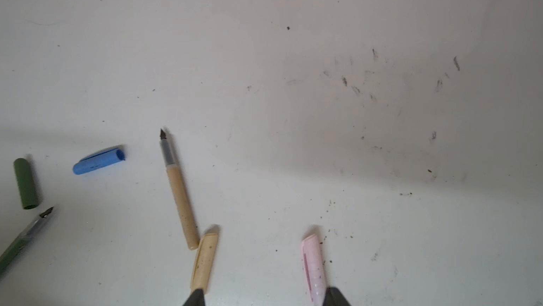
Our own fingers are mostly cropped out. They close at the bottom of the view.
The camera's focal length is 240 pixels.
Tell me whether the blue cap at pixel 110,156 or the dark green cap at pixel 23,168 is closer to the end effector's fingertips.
blue cap

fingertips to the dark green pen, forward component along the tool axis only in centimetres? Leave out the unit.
14.4

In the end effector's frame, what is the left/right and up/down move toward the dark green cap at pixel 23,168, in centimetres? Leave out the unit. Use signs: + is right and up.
(-28.2, -3.8)

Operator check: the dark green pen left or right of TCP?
left

